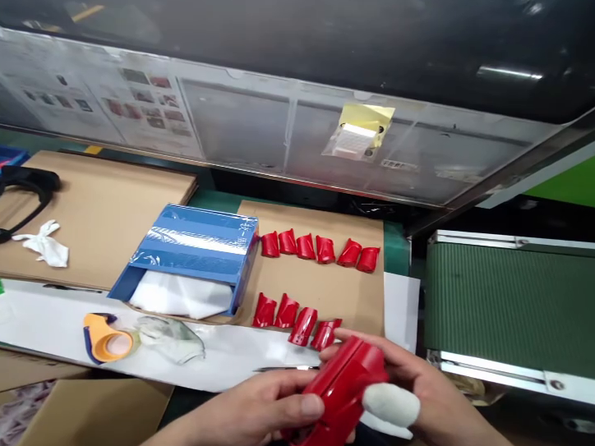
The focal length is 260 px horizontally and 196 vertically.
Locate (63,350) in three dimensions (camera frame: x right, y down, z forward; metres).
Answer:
(-0.556, 0.399, 0.565)

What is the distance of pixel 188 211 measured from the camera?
0.632m

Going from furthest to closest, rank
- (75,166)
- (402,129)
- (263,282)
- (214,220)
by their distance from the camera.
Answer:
(75,166)
(263,282)
(214,220)
(402,129)

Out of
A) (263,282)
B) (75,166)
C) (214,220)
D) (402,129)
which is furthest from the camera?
(75,166)

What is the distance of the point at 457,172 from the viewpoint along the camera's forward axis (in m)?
0.607

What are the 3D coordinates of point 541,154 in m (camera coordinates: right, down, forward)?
(0.426, -0.158, 0.493)

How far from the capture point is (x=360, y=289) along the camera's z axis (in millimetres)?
737

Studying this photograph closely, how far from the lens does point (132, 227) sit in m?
0.683

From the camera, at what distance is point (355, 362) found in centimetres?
21.4

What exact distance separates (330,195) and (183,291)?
1127mm

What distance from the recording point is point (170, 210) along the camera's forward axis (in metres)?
0.624

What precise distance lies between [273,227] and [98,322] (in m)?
0.537

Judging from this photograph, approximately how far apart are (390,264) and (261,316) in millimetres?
442

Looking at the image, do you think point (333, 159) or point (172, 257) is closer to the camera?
point (172, 257)

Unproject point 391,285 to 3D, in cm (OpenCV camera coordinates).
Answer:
(27.7, 24.5, 77.7)

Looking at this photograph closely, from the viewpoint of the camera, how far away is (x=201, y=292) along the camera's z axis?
2.097ft

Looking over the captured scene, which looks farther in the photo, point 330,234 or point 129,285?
point 330,234

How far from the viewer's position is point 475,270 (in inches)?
23.06

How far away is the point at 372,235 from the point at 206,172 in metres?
0.893

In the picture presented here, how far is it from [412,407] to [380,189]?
1.958 feet

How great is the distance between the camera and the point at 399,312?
2.412ft

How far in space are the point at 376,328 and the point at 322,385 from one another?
0.543 meters

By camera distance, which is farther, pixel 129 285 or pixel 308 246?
pixel 308 246
